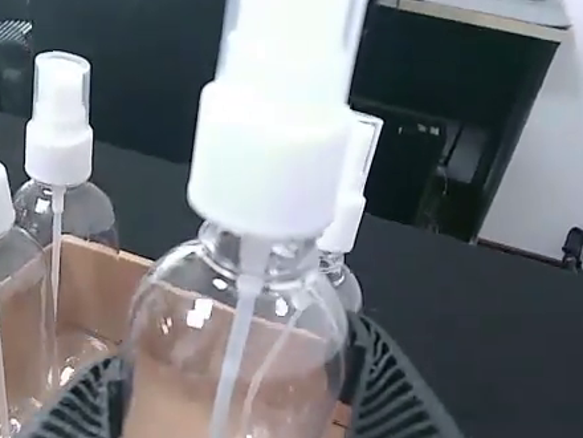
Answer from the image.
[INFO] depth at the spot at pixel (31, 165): 0.20 meters
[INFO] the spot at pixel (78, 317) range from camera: 0.26 meters
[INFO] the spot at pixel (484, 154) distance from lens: 1.52 meters
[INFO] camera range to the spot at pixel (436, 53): 1.41 meters
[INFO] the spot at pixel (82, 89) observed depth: 0.19 meters
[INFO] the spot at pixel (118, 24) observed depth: 0.66 meters
